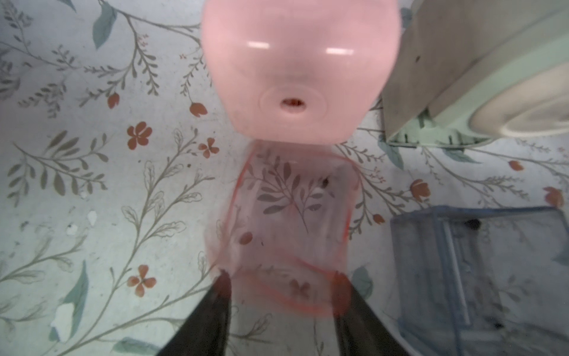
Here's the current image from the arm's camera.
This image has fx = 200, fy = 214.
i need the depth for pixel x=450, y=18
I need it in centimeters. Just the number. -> 7.4
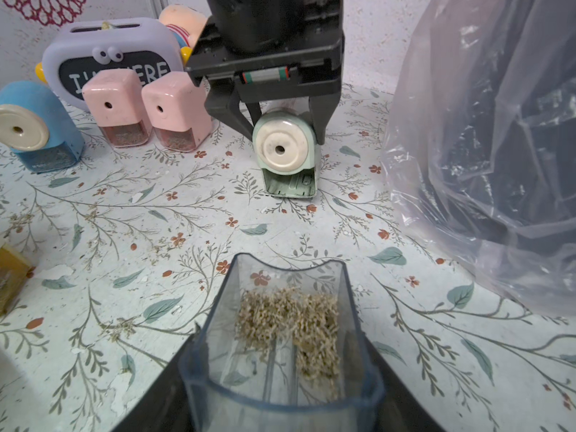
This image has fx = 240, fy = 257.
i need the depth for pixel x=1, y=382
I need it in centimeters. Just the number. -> 15.9
